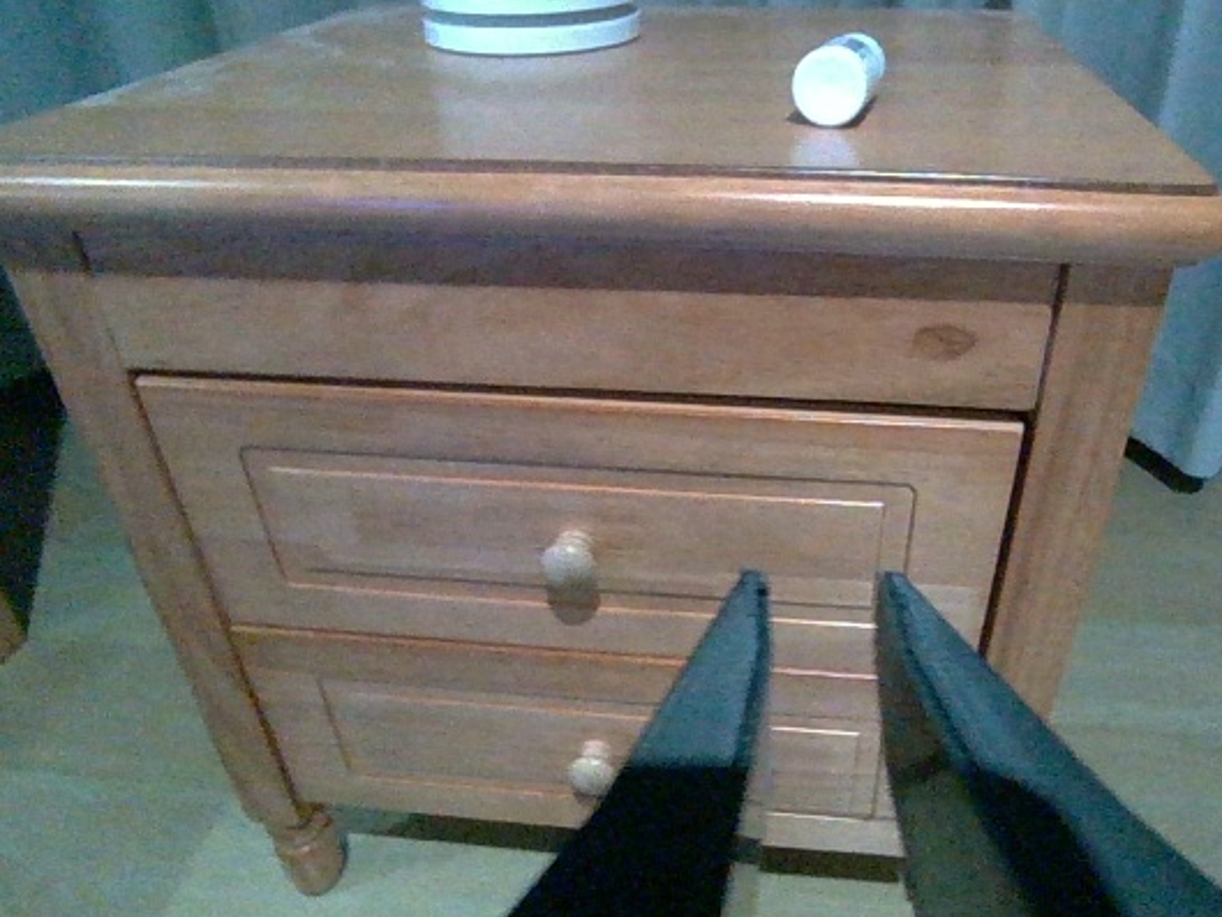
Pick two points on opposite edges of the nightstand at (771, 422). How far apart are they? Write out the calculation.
Physical size: about 45.0 cm
Endpoints: (101, 470), (1138, 396)
Apparent size = sqrt((1138 - 101)^2 + (470 - 396)^2) = 1040 px
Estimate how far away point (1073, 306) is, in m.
0.33
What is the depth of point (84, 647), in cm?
78.0
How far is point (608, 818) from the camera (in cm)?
6.4
